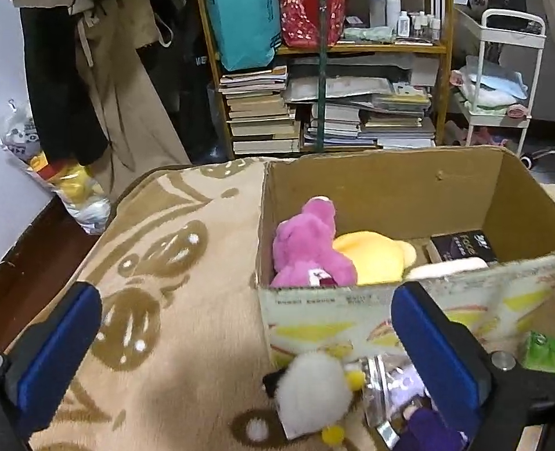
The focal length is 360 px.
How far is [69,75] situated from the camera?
73.7 centimetres

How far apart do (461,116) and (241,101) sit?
2.508 feet

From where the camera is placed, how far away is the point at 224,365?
290mm

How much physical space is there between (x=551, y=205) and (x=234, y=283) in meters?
0.305

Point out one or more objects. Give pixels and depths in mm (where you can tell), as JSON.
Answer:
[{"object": "doll", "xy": [426, 438]}, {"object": "white plush", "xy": [313, 392], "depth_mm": 221}, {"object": "blanket", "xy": [159, 432], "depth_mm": 246}]

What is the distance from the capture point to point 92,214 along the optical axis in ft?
3.396

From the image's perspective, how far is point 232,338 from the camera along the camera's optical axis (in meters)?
0.309

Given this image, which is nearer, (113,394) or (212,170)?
(113,394)

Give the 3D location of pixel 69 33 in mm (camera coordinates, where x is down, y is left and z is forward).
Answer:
(-468, 514, 684)

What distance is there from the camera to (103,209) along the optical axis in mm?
1037

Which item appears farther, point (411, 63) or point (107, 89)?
point (411, 63)

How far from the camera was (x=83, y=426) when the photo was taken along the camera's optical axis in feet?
0.847

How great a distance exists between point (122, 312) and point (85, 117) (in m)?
0.716

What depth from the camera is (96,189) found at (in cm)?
98.9

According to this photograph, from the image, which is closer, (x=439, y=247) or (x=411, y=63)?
(x=439, y=247)

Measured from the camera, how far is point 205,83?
3.344 ft

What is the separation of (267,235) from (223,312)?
0.109 meters

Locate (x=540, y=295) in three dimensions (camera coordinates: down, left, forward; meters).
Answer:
(0.063, -0.211, 0.226)
